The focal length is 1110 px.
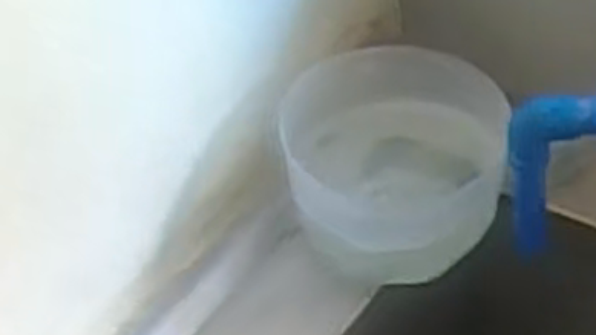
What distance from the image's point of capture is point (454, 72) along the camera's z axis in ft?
2.477

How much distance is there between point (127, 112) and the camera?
0.630 m

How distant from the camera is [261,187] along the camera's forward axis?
2.451 feet

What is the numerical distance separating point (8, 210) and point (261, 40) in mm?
212

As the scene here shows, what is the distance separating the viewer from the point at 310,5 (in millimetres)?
757

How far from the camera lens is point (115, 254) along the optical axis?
0.650 metres

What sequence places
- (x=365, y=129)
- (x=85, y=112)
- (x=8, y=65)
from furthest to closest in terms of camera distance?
(x=365, y=129)
(x=85, y=112)
(x=8, y=65)

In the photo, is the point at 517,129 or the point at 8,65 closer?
the point at 8,65

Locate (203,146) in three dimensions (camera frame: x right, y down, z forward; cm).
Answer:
(-5.7, -1.3, 69.6)

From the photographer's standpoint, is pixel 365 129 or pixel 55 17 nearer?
pixel 55 17

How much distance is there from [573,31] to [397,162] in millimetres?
150

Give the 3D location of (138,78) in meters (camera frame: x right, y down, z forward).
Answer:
(-0.086, -0.048, 0.632)

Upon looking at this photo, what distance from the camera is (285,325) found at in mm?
653

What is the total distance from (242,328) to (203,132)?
126 millimetres

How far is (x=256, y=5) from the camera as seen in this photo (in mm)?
697

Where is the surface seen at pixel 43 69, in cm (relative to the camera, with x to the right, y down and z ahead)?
(-12.2, -4.7, 56.5)

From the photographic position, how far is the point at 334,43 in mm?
796

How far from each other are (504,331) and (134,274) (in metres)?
0.312

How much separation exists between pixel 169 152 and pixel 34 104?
0.119m

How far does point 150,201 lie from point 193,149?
0.144 ft

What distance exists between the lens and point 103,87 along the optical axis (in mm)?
608

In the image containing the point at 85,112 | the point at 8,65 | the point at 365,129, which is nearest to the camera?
the point at 8,65

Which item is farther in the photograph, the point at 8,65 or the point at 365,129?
the point at 365,129
